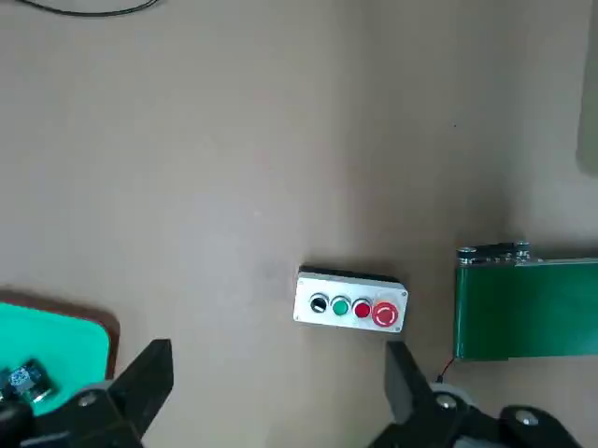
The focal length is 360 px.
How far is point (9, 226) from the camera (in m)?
0.609
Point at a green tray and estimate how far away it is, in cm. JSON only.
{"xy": [71, 345], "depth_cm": 63.6}
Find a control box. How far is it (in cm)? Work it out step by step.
Position in the image: (331, 298)
Edges: (296, 293), (406, 306)
Size in the image = √((406 - 296)² + (306 - 293)²) = 111 px
Actual size ≈ 16.9 cm
Depth = focal length · actual size / size in the image = 360 · 16.9 / 111 = 54.8 cm
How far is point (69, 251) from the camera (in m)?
0.616
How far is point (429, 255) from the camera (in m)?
0.612
